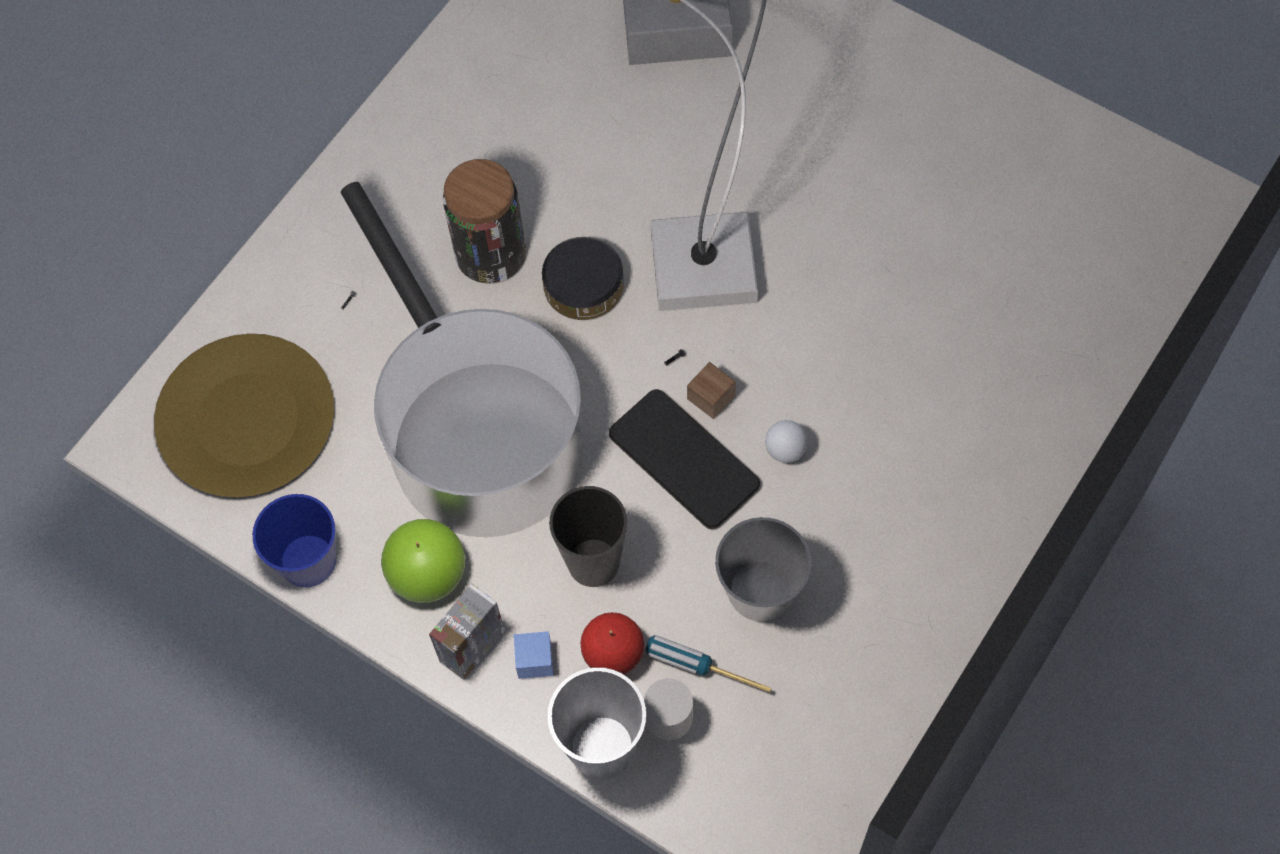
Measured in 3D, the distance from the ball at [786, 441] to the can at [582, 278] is 1ft.
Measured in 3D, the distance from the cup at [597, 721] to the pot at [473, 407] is 1ft.
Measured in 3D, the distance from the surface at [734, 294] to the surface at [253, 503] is 2ft.
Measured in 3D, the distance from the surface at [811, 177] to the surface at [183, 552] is 4ft.
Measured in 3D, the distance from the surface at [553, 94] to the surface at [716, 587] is 2ft.
